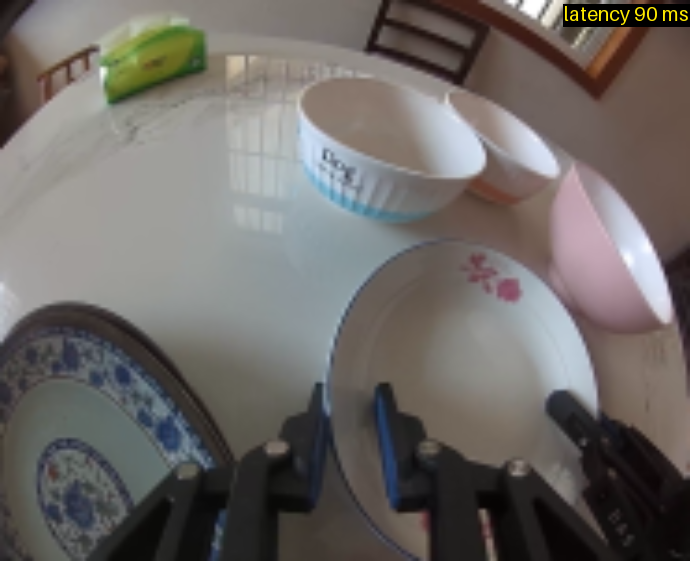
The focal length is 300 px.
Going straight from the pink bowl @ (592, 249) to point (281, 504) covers 8.0 inches.
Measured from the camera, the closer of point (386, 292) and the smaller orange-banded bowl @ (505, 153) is point (386, 292).
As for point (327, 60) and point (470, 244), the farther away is point (327, 60).
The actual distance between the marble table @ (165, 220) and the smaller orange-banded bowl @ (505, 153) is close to 8.7 inches.
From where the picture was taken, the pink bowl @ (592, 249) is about 5.3 inches away.
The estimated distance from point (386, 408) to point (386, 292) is 2.2 inches.
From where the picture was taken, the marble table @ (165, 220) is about 6.1 inches away.
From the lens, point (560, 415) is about 4.8 inches away.
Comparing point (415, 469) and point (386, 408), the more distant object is point (386, 408).
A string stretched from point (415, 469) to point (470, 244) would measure 5.0 inches.
